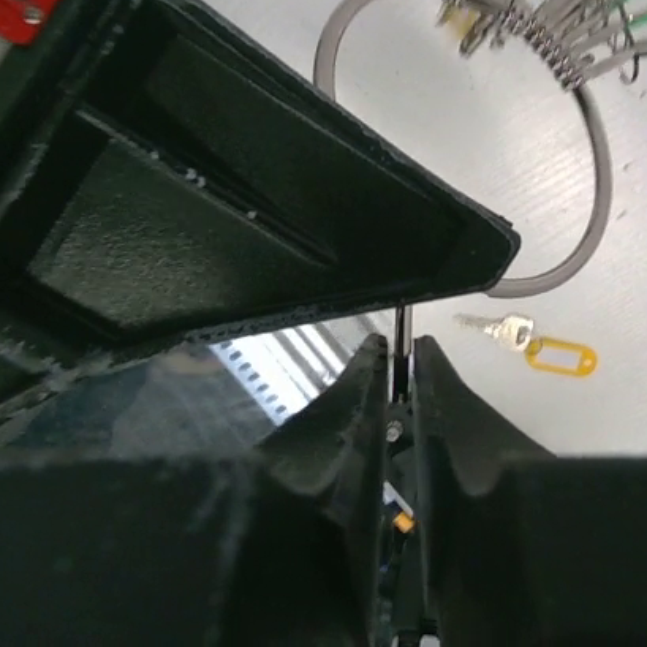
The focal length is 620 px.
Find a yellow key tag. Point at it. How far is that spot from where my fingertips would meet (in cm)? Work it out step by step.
Where the fingertips would meet: pixel (401, 345), depth ≈ 14.9 cm
Yellow key tag: pixel (551, 355), depth ≈ 41.8 cm
Ahead = object depth − fingertip depth = 41.8 − 14.9 = 26.9 cm
Right of the fingertips ≈ 9.9 cm
Down from the fingertips ≈ 3.9 cm
Distance = √(ahead² + right² + down²) = √(26.9² + 9.9² + 3.9²) = 28.9 cm
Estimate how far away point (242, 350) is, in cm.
45.4
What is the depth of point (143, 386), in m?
0.481
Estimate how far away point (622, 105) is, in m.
0.357
